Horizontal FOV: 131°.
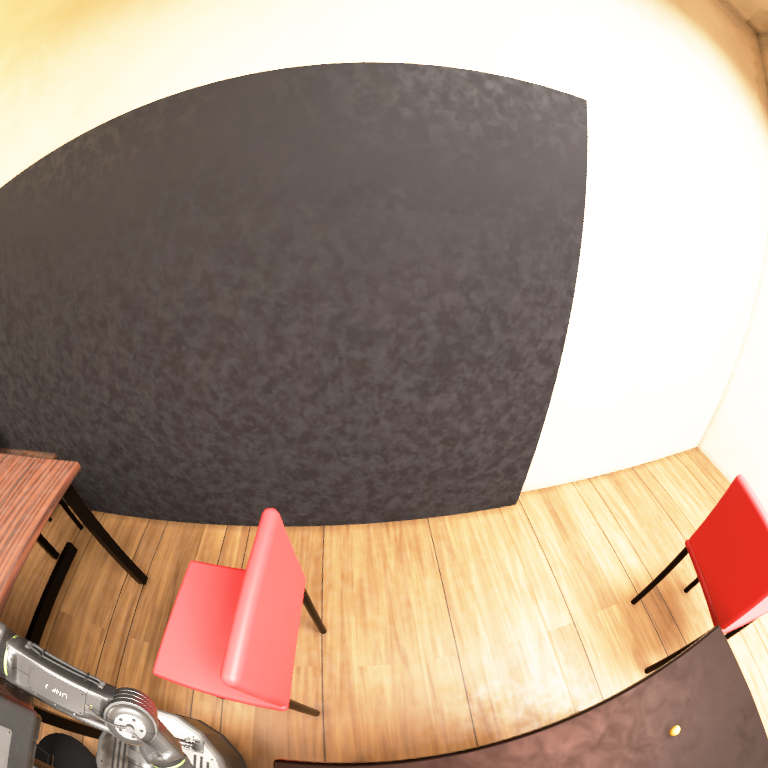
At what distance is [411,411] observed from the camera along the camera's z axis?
124.1 centimetres

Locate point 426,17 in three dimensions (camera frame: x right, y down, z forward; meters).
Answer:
(0.125, -1.074, 0.552)

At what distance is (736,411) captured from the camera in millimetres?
1430

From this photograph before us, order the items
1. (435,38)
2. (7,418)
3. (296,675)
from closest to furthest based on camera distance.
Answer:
(435,38), (296,675), (7,418)

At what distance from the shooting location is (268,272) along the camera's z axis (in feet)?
3.07

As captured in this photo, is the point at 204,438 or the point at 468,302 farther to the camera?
the point at 204,438

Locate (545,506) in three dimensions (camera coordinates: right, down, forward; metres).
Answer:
(0.874, 0.663, 1.591)

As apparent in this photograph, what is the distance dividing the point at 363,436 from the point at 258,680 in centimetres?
94.7

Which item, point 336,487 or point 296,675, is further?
point 336,487

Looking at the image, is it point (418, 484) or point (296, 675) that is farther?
point (418, 484)

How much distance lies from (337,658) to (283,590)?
68.2 centimetres

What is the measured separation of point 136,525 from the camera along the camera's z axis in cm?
142.6

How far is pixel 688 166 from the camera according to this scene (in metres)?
0.83

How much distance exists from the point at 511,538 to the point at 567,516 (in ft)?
1.20

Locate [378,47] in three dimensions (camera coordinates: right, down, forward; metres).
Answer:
(-0.016, -0.952, 0.609)

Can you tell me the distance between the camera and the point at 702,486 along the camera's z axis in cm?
148.3

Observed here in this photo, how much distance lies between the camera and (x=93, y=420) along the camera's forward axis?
1128mm

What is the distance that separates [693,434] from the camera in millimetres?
1726

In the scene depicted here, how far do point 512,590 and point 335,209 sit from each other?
1598 mm

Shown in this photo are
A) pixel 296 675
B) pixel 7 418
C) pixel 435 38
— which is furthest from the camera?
pixel 7 418

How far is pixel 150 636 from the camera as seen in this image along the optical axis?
2.990 feet

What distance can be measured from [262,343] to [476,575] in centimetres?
129.6

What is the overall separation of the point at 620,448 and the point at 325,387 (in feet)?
5.67
